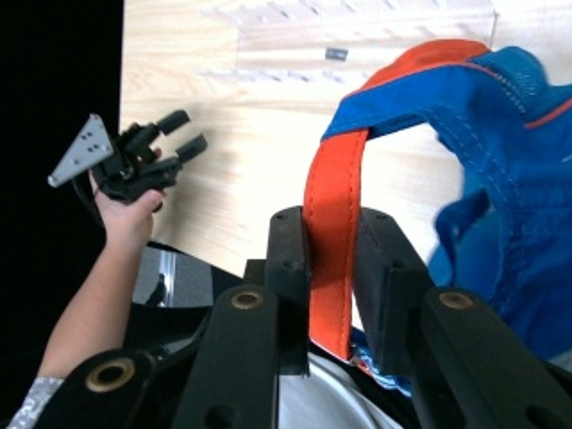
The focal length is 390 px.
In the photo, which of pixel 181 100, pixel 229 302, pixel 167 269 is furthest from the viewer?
pixel 167 269

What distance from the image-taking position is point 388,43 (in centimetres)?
36.3

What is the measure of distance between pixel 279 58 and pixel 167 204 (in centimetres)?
28.6

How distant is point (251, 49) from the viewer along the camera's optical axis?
1.540 ft

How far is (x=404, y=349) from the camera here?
0.080m

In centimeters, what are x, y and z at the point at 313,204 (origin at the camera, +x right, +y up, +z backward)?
(0.7, 0.3, -10.4)

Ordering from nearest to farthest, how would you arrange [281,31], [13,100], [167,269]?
[281,31]
[13,100]
[167,269]

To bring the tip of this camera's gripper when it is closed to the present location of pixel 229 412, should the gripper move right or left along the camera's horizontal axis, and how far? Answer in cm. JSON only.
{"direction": "left", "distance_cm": 1.8}

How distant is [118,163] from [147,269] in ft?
4.022

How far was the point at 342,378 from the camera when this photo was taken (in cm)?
47.9

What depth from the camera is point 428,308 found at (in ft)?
0.227

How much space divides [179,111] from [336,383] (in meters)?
0.391

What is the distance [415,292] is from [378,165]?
318 mm

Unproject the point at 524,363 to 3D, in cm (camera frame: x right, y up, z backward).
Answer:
(3.4, -2.1, -5.4)

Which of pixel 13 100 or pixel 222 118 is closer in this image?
pixel 222 118

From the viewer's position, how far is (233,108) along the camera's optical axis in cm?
49.6

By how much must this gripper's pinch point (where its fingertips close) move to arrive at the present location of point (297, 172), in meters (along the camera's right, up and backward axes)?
(0.002, 0.054, -0.330)

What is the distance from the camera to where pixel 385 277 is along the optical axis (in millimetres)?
76

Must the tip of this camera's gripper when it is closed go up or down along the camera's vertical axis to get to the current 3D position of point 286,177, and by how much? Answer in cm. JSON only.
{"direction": "up", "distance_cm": 4.9}

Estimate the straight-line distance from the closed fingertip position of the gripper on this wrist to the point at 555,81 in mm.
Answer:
278

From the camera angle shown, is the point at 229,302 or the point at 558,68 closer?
the point at 229,302

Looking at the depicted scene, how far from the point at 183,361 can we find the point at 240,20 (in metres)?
0.489

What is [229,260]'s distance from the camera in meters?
0.523

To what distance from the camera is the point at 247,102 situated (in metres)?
0.481

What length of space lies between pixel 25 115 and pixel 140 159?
47.9 centimetres

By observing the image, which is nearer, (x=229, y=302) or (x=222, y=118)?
(x=229, y=302)

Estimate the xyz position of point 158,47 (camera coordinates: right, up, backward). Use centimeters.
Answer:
(-19.0, 24.9, -58.0)
